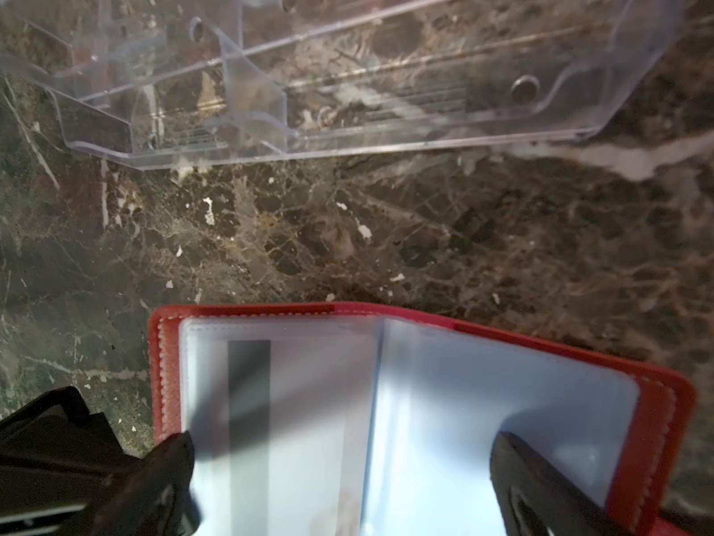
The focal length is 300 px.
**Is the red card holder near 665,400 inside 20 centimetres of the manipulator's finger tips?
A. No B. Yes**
B.

